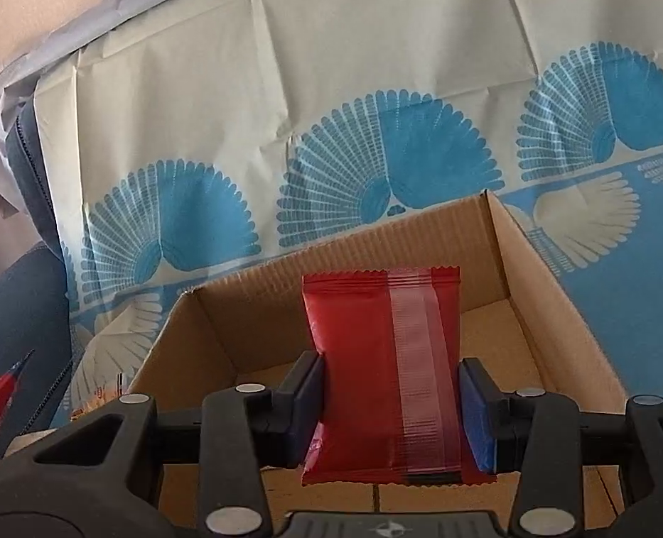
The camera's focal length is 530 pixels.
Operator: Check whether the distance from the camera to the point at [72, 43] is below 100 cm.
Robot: Yes.
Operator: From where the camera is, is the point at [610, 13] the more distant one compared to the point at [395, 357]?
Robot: Yes.
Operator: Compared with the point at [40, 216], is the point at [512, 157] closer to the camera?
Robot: Yes.
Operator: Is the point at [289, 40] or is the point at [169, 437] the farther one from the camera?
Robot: point at [289, 40]
